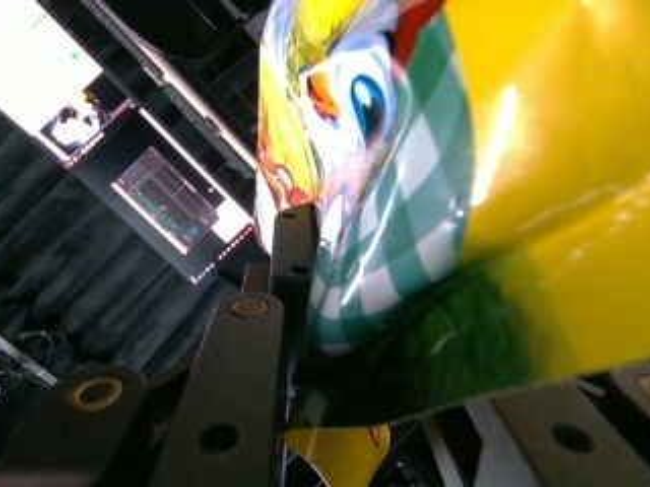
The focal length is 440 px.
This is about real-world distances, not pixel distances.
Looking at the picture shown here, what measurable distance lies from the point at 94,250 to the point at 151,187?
404 millimetres

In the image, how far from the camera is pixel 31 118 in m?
1.802

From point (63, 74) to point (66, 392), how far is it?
2.204 metres

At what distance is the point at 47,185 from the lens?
200.0 centimetres

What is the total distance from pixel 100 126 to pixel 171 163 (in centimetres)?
34.4

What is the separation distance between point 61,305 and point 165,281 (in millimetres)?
480

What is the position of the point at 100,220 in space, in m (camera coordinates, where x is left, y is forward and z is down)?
(1.076, 2.068, -0.112)

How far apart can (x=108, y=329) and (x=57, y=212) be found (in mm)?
605

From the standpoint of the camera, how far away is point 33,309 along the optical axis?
6.473 ft

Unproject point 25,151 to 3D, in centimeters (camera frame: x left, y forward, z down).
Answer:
(139.1, 198.2, -42.9)

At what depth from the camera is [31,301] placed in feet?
6.517

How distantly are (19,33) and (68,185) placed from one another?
0.656 m

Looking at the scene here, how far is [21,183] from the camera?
1.970 metres

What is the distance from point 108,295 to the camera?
81.49 inches

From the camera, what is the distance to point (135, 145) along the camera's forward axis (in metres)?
2.079

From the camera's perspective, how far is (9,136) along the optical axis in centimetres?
198.3

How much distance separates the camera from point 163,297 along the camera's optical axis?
2124 millimetres

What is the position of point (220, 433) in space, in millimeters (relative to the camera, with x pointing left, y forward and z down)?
(14, 57, 25)
